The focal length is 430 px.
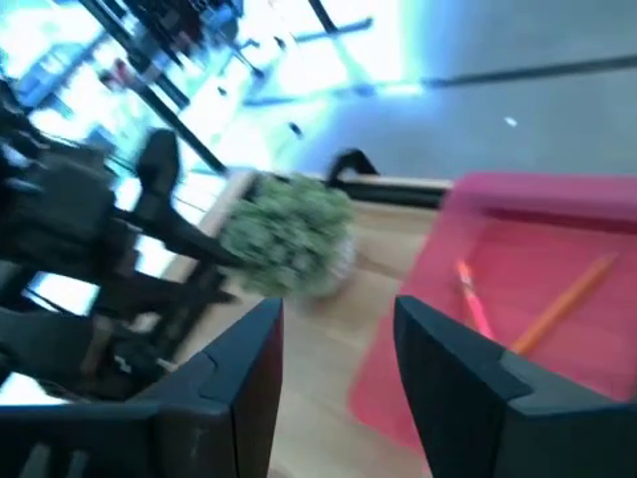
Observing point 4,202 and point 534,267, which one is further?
point 534,267

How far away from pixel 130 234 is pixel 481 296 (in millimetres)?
315

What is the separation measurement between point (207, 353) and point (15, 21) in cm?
352.2

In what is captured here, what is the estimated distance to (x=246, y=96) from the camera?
3.350m

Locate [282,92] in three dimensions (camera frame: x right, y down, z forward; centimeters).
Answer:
(-25.8, -102.8, 301.9)

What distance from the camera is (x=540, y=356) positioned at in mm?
357

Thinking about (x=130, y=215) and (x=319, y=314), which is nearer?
(x=130, y=215)

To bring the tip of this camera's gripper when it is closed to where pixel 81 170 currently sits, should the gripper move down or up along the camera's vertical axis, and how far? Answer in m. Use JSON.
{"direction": "up", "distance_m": 0.065}

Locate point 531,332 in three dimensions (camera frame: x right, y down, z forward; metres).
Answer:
(0.179, 0.079, 0.367)

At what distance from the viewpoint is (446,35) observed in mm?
2365

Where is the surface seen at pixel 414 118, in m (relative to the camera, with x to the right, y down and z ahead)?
(0.459, -0.575, 2.086)

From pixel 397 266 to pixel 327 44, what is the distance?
2.985 meters

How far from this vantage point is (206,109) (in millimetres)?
3306

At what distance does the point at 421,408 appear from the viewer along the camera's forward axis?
8.9 cm

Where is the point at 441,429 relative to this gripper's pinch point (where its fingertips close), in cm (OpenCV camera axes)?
(1.6, 1.6, -2.9)

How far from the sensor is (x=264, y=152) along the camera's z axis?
104.73 inches

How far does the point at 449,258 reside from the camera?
1.412 feet

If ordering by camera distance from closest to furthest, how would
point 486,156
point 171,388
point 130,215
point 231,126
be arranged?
point 171,388 → point 130,215 → point 486,156 → point 231,126

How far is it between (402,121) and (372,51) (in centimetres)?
83.0

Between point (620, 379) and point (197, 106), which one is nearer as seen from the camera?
point (620, 379)

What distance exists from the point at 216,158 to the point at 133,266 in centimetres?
270.1

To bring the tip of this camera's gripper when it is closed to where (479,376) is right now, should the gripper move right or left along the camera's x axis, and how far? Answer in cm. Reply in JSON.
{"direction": "right", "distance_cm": 1.9}

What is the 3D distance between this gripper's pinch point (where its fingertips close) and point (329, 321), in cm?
38.8

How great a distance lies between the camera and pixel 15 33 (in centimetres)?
269.1

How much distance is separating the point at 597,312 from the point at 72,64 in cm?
339.1

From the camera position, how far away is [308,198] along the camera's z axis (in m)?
0.453

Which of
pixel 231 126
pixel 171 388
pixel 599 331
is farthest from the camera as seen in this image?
pixel 231 126
